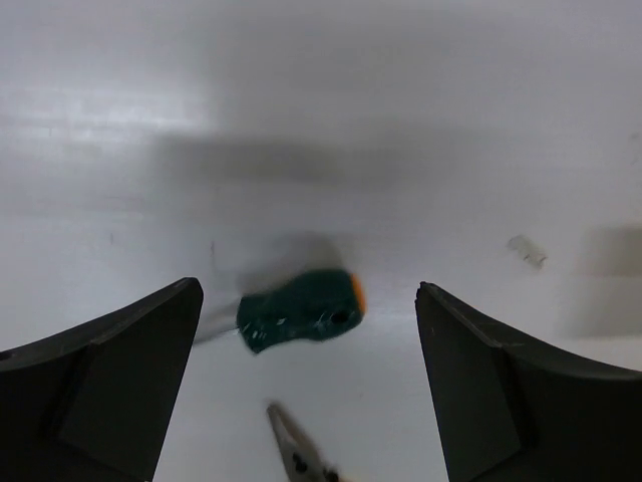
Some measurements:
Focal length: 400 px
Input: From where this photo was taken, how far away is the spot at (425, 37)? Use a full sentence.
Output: From the viewpoint of this photo, the spot at (425, 37) is 17.4 cm away.
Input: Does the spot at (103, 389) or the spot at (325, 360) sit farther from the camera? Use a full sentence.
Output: From the camera's viewpoint, the farther of the spot at (103, 389) and the spot at (325, 360) is the spot at (325, 360).
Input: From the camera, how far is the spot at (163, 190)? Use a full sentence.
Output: The distance between the lens and the spot at (163, 190) is 17.4 cm.
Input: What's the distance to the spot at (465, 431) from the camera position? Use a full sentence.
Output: The camera sees the spot at (465, 431) at a depth of 9.6 cm.
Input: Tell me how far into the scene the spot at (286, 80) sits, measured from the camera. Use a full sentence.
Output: The z-distance from the camera to the spot at (286, 80) is 16.9 cm.
